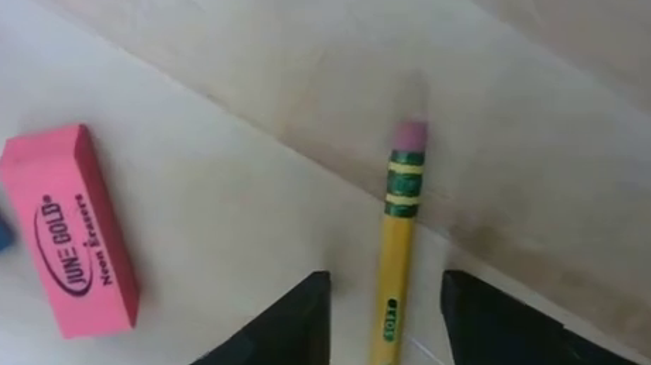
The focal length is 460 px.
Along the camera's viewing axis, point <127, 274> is 11 cm out.
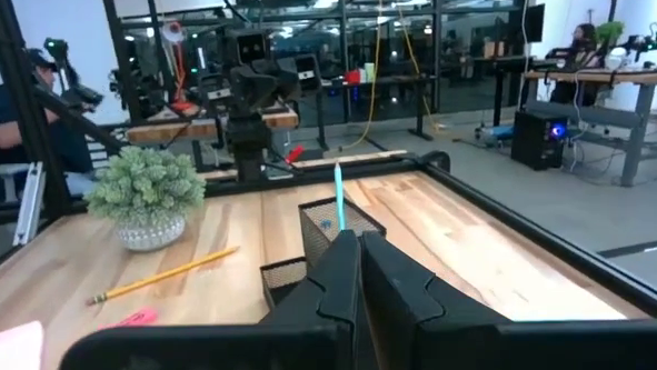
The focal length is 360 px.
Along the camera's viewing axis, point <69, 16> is 288 cm out.
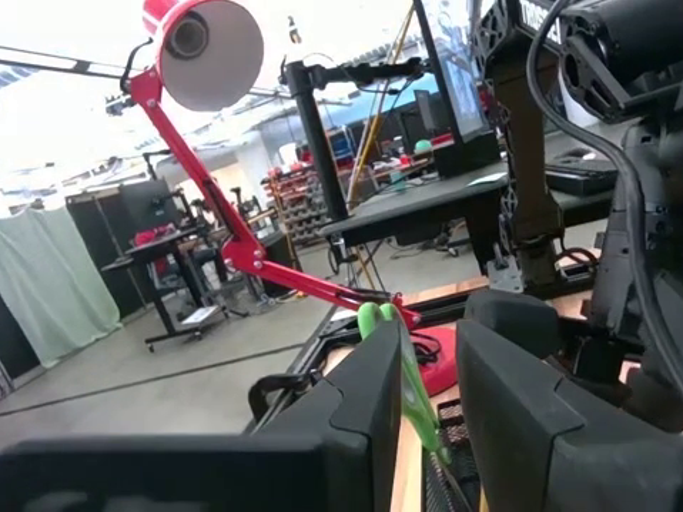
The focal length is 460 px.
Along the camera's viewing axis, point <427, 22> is 132 cm out.
